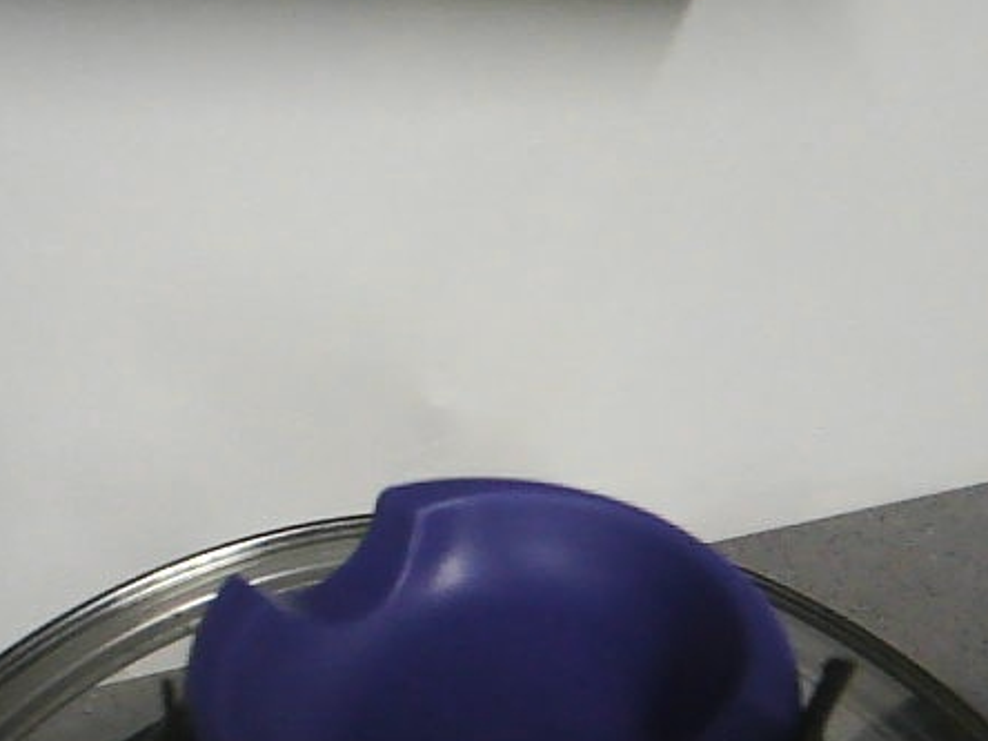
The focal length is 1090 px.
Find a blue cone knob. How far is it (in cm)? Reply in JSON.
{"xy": [524, 708], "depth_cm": 11.9}
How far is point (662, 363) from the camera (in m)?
0.49
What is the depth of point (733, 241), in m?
0.48
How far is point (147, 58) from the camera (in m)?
0.34
